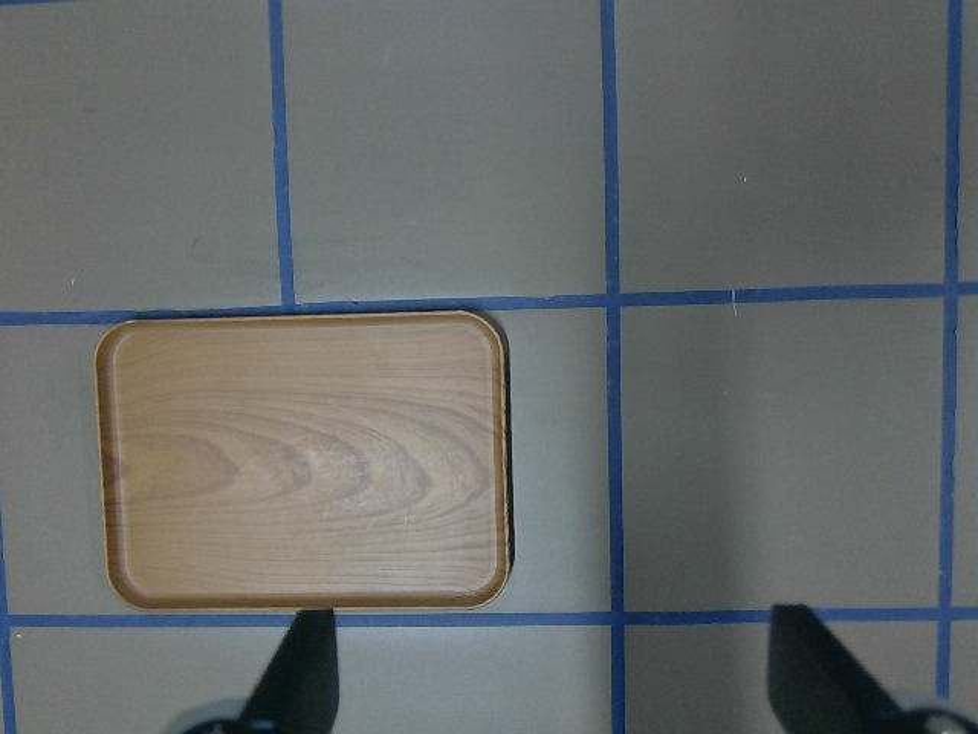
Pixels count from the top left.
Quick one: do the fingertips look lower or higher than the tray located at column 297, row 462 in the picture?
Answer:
lower
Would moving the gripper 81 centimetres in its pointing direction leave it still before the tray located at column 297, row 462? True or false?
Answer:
false
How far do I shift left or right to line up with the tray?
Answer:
left by 16.2 centimetres
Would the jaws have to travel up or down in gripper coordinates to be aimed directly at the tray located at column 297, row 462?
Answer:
down
